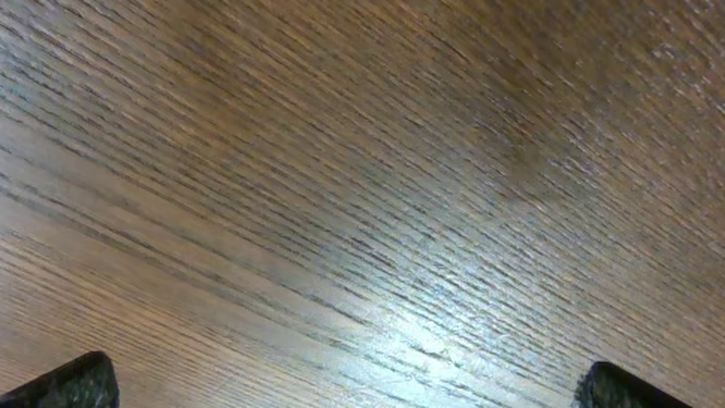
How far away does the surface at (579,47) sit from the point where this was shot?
The surface at (579,47) sits about 0.092 m away.
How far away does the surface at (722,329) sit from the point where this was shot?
The surface at (722,329) sits about 0.130 m away.
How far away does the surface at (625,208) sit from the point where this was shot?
The surface at (625,208) sits about 0.110 m away.
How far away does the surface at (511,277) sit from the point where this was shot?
The surface at (511,277) sits about 0.120 m away.
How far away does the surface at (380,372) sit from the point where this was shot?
The surface at (380,372) sits about 0.138 m away.
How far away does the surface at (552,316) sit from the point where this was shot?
The surface at (552,316) sits about 0.127 m away.
